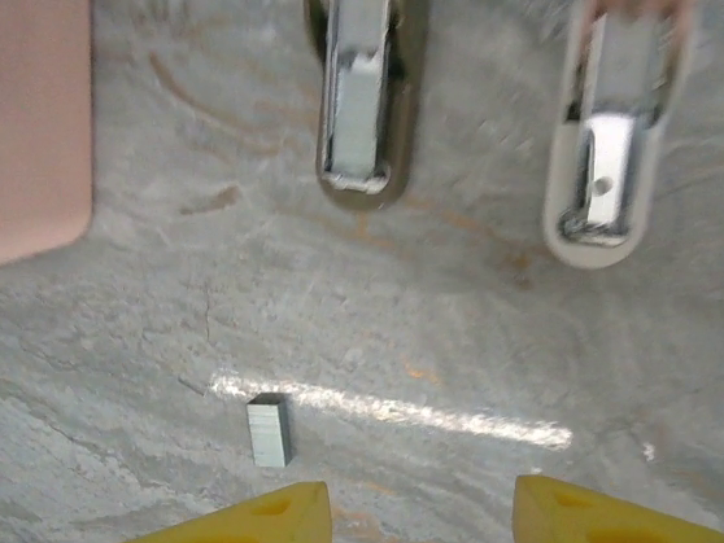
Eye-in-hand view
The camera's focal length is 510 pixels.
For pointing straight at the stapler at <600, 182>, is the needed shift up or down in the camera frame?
up
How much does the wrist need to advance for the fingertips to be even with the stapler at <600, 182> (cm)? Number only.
6.3
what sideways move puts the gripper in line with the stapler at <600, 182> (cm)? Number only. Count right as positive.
+4.7
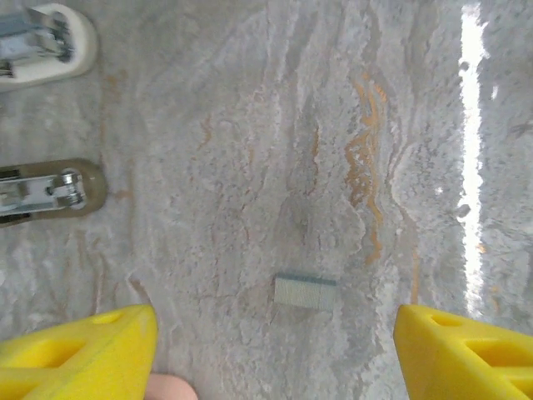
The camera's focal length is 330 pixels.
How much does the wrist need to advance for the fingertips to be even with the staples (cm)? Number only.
4.4
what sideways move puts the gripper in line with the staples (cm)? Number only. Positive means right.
+1.4
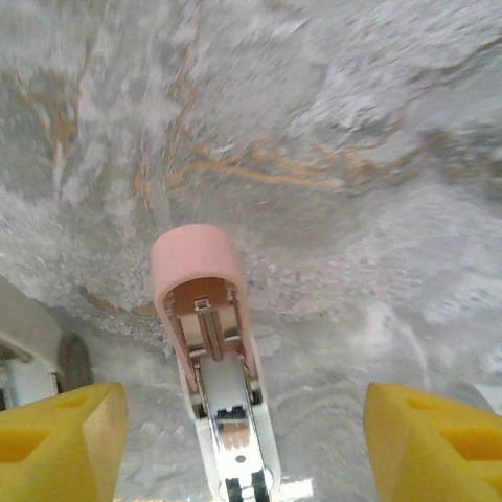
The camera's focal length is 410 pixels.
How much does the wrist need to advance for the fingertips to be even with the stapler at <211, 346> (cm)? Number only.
3.6
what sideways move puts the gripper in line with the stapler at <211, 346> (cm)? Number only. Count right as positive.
-1.0
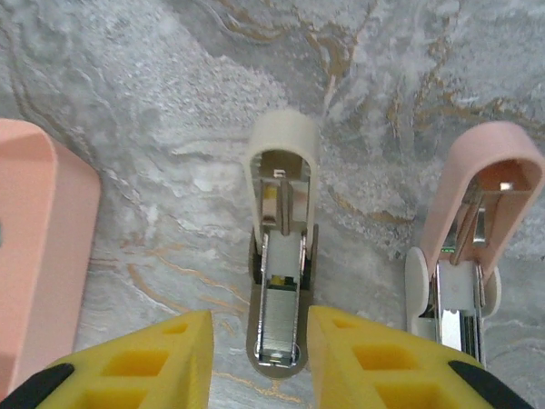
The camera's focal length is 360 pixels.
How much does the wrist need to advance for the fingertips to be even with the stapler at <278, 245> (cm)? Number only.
5.1
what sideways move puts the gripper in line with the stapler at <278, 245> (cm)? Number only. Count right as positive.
+0.8
